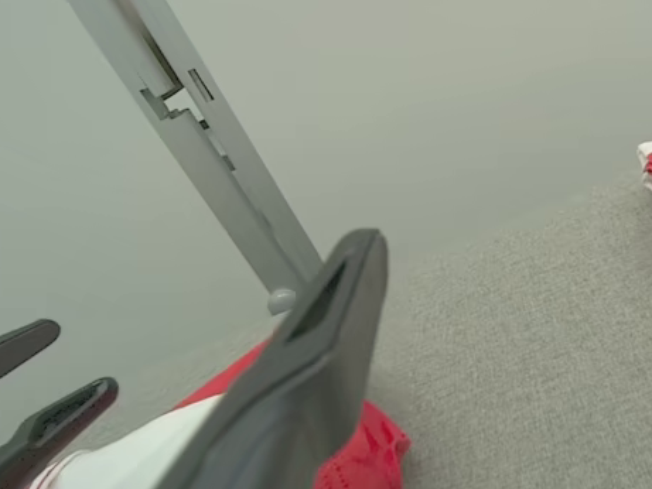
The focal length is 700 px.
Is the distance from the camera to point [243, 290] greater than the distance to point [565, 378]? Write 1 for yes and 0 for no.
1
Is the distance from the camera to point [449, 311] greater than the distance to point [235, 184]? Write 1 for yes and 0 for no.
0
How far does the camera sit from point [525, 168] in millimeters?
From the viewpoint of this photo, point [525, 168] is 756 mm away.
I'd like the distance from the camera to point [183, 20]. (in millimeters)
The camera is separated from point [183, 20] by 728 mm.
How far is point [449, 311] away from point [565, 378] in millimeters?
The Euclidean distance from point [449, 311] to point [565, 378] measures 104 mm.
